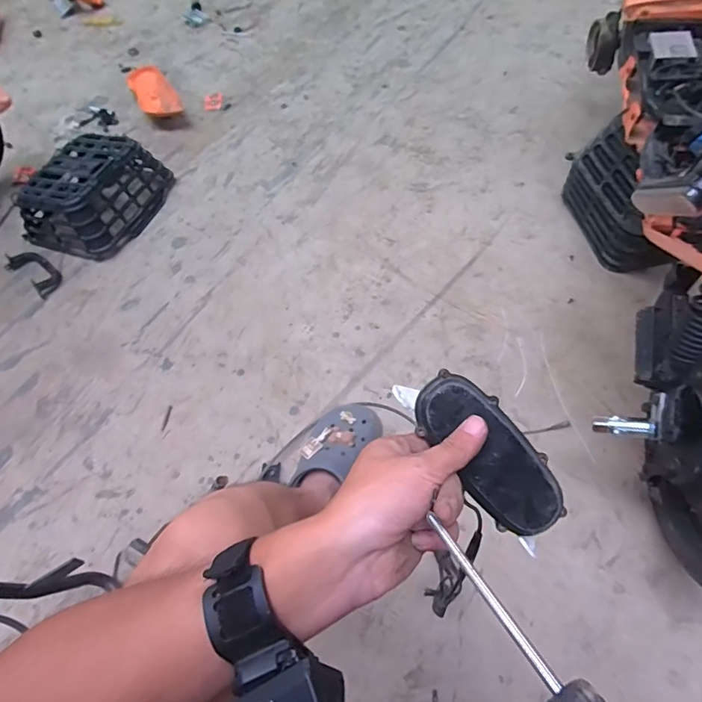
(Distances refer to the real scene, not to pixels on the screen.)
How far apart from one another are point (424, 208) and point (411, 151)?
20.9cm

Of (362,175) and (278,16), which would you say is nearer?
(362,175)

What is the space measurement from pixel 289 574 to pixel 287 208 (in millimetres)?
984

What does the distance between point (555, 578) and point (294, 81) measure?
145.1 cm

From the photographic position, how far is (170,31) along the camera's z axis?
1.573 metres

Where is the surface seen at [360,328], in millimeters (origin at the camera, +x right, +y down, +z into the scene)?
(19, -44, 934)

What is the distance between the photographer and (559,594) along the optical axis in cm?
68.1

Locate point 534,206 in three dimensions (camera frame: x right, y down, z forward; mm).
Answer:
(428, -338, 1081)

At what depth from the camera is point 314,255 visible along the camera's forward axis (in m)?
1.038

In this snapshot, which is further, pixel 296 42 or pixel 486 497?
pixel 296 42

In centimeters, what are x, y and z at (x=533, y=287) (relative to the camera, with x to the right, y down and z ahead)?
(37.9, -13.3, 96.1)

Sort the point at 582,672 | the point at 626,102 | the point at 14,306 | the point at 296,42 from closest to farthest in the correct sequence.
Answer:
the point at 582,672, the point at 626,102, the point at 14,306, the point at 296,42

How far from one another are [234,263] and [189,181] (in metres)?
0.319

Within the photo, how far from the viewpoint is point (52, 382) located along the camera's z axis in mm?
881

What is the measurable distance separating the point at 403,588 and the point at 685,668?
386 millimetres

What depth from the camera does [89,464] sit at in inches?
31.73

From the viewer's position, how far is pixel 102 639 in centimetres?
24.8

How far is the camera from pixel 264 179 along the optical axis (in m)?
1.168

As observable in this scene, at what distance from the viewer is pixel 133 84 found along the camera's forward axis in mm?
1358

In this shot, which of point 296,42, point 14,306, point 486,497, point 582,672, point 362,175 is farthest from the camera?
point 296,42

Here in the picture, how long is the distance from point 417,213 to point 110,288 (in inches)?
27.84

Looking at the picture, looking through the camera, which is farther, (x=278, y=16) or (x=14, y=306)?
(x=278, y=16)

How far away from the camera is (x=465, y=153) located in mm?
1192
